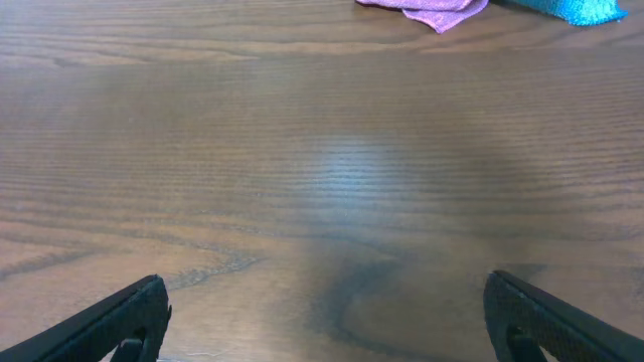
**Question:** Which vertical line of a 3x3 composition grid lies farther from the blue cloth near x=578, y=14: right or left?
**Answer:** left

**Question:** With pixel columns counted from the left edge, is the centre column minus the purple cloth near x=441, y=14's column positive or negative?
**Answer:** negative

